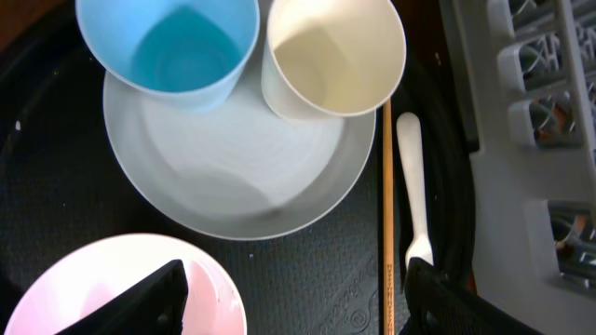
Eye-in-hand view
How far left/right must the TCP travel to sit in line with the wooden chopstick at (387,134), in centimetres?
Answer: 7.4 centimetres to the right, roughly.
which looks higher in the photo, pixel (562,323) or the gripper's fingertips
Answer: In the photo, the gripper's fingertips appear higher than pixel (562,323).
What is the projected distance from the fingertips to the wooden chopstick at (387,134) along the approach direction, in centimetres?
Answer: 16.7 centimetres from the fingertips.
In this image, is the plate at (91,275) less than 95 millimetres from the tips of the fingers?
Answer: no
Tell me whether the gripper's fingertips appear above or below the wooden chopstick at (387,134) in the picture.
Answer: In the picture, the gripper's fingertips are below the wooden chopstick at (387,134).
